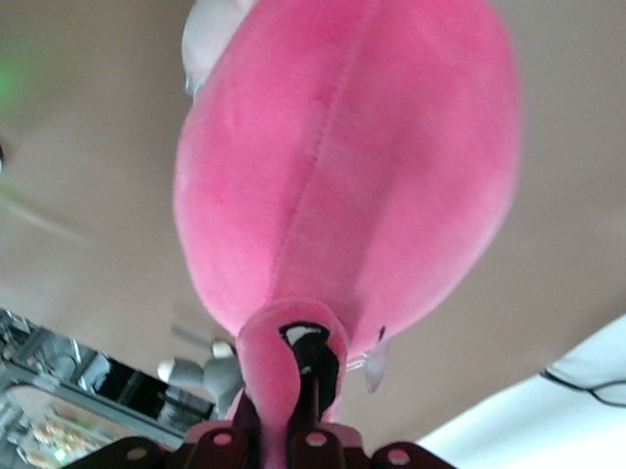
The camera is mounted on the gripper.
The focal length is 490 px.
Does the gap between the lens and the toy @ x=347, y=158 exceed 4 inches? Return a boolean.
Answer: true
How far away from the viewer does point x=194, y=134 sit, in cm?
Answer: 17.9 centimeters.
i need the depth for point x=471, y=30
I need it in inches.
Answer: 7.2 inches or so.
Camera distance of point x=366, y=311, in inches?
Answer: I'd estimate 6.3 inches.
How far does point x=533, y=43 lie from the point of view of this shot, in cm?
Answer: Looks like 43.1 centimeters.
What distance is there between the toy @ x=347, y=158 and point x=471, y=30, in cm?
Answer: Around 7.4 centimeters.
